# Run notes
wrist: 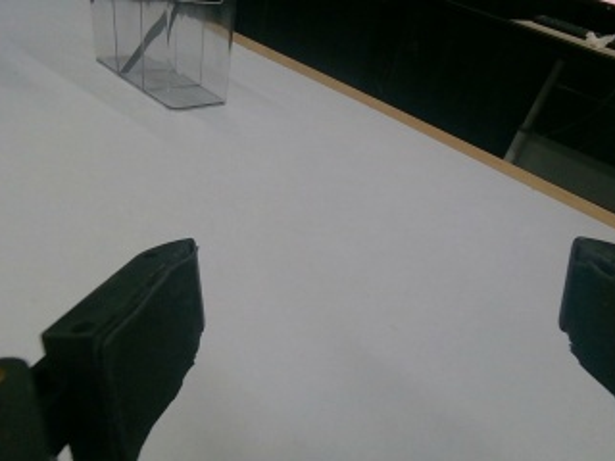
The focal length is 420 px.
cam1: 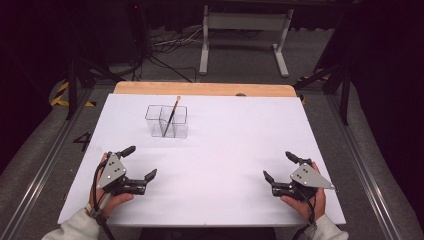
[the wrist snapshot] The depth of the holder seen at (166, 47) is 332 mm.
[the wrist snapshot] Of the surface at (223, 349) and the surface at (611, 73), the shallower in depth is the surface at (223, 349).
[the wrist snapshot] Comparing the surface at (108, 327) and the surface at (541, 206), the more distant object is the surface at (541, 206).
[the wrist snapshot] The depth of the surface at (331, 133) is 395 mm.
